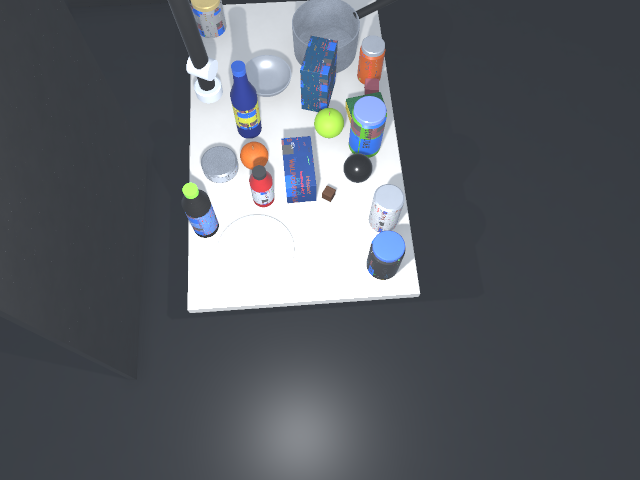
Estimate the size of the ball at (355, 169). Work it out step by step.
Real span ≈ 6.4 cm
Edge pixels: (347, 178), (367, 158)
Span in the image = √((367 − 347)² + (178 − 158)²) = 28 px
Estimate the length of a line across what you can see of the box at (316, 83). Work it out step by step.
Real span ≈ 17.5 cm
Edge pixels: (315, 111), (320, 37)
Span in the image = √((320 − 315)² + (111 − 37)²) = 74 px
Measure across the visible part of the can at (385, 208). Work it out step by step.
Real span ≈ 6.1 cm
Edge pixels: (372, 205), (400, 212)
Span in the image = √((400 − 372)² + (212 − 205)²) = 29 px
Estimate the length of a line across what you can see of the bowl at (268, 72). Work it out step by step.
Real span ≈ 11.1 cm
Edge pixels: (260, 56), (278, 93)
Span in the image = √((278 − 260)² + (93 − 56)²) = 41 px
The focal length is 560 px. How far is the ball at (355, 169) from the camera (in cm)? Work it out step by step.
Distance from the camera = focal length × real span ÷ span in the image = 560 × 6.4 ÷ 28 = 128.0 cm
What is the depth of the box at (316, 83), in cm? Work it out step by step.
Distance from the camera = focal length × real span ÷ span in the image = 560 × 17.5 ÷ 74 = 132.4 cm
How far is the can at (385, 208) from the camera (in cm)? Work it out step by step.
Distance from the camera = focal length × real span ÷ span in the image = 560 × 6.1 ÷ 29 = 117.8 cm
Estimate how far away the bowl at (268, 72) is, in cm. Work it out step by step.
Distance from the camera = focal length × real span ÷ span in the image = 560 × 11.1 ÷ 41 = 151.6 cm
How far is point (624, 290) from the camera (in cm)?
205.3
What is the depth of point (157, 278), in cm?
205.0
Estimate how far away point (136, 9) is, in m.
2.53
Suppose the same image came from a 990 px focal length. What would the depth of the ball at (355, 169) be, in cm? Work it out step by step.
Distance from the camera = focal length × real span ÷ span in the image = 990 × 6.4 ÷ 28 = 226.3 cm
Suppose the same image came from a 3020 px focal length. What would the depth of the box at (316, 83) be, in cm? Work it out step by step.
Distance from the camera = focal length × real span ÷ span in the image = 3020 × 17.5 ÷ 74 = 714.2 cm
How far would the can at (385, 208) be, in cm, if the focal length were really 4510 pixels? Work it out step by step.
Distance from the camera = focal length × real span ÷ span in the image = 4510 × 6.1 ÷ 29 = 948.7 cm
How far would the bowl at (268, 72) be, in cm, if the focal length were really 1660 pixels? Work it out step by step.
Distance from the camera = focal length × real span ÷ span in the image = 1660 × 11.1 ÷ 41 = 449.4 cm
